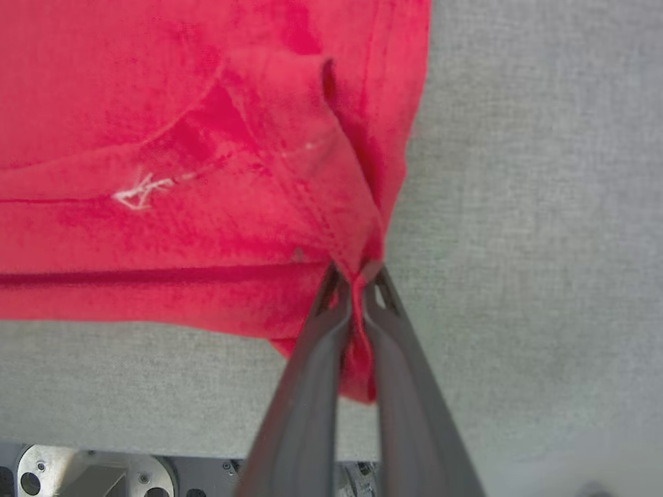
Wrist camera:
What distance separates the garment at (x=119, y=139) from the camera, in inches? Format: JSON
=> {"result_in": 4.8}
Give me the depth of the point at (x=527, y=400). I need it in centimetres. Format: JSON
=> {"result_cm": 14.1}
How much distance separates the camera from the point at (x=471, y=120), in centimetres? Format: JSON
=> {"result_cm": 12.2}
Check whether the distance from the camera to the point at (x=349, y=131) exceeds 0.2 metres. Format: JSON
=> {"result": false}
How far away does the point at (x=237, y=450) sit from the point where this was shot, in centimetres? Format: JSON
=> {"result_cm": 15.3}
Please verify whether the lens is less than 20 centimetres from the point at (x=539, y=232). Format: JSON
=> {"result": true}
